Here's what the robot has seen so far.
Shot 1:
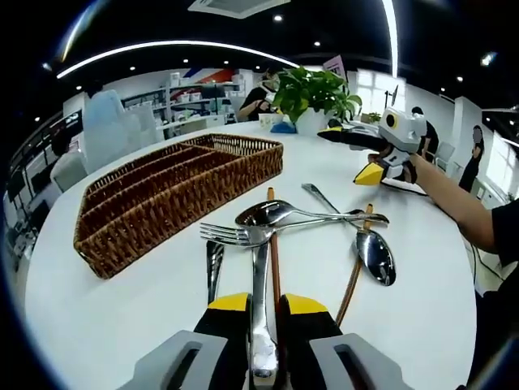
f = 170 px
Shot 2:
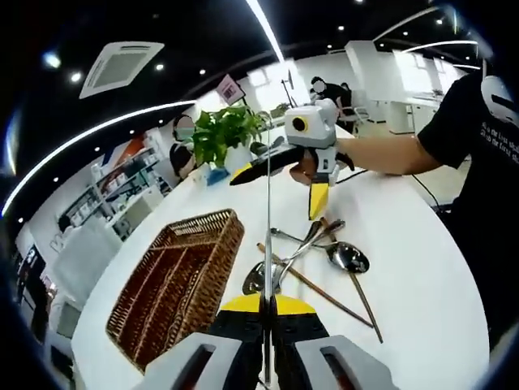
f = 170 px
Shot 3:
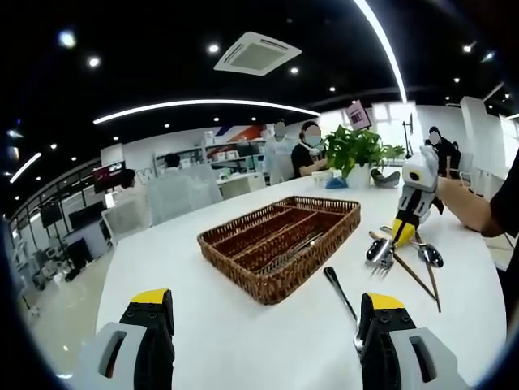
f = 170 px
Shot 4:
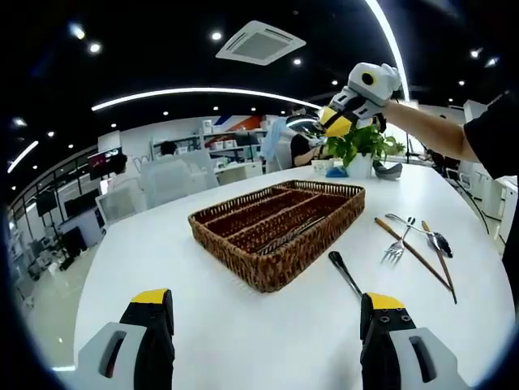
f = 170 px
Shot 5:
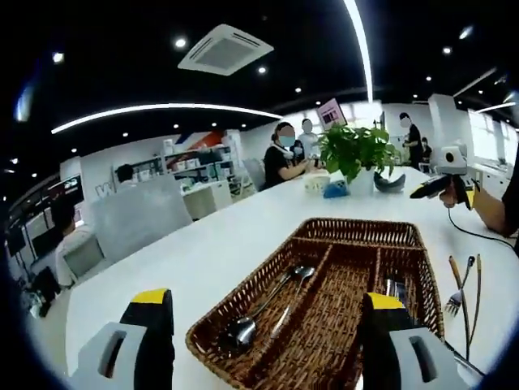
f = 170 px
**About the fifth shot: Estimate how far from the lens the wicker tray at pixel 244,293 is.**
21.4cm.

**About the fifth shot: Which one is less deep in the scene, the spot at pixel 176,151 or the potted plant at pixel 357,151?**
The potted plant at pixel 357,151 is closer to the camera.

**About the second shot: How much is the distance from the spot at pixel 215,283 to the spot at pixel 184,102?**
It comes to 569.4cm.

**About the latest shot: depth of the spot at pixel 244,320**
Depth: 18.7cm.

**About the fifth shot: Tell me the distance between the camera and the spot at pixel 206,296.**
About 26.8cm.

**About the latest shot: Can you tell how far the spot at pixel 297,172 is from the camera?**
It's about 148.5cm away.

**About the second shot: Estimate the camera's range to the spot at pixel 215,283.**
The camera is 23.7cm from the spot at pixel 215,283.

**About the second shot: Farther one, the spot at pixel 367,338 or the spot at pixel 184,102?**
The spot at pixel 184,102 is farther.

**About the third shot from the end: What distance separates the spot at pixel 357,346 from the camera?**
Roughly 11.9cm from the viewpoint.

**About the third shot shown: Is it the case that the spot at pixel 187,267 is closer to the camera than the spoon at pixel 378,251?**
No.

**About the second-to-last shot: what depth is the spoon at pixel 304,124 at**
Its depth is about 19.2cm.

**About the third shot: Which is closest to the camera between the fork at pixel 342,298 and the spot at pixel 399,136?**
Going with the fork at pixel 342,298.

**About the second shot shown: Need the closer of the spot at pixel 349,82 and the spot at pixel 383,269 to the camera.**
It's the spot at pixel 383,269.

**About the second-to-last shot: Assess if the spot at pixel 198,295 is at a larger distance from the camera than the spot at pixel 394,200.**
No.

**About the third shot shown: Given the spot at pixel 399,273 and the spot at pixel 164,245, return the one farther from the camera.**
Farther: the spot at pixel 164,245

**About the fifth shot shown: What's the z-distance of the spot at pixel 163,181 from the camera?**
Approximately 70.7cm.

